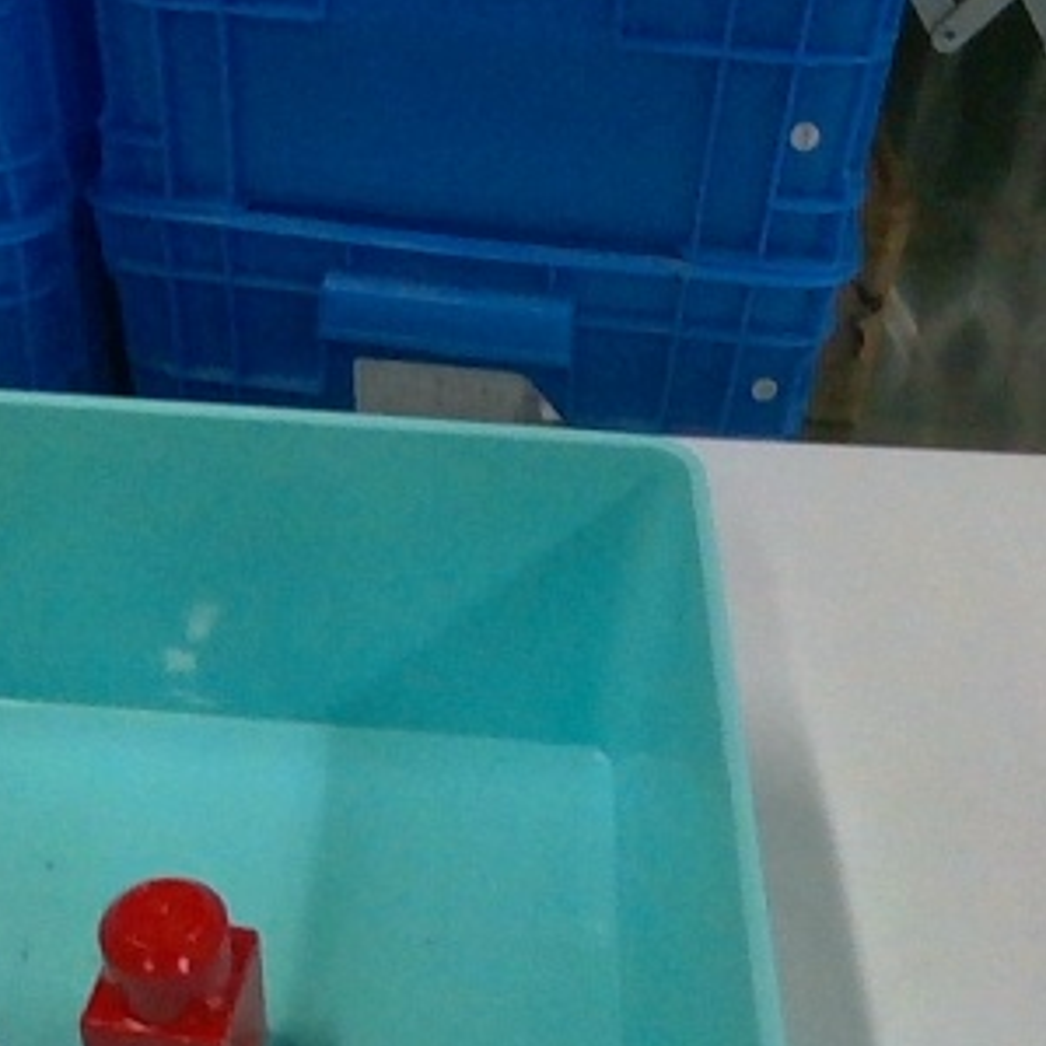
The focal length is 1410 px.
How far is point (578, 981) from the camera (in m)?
0.347
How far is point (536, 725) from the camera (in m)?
0.400
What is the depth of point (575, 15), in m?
0.501
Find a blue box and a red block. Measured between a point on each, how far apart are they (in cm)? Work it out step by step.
Blue box: pixel (477, 12), depth ≈ 50.6 cm
Red block: pixel (173, 1012), depth ≈ 28.4 cm
Difference across the image ≈ 31.4 cm
Depth difference = 50.6 - 28.4 = 22.2 cm
Straight-line distance = √(difference across the image² + depth difference²) = √(31.4² + 22.2²) = 38.5 cm
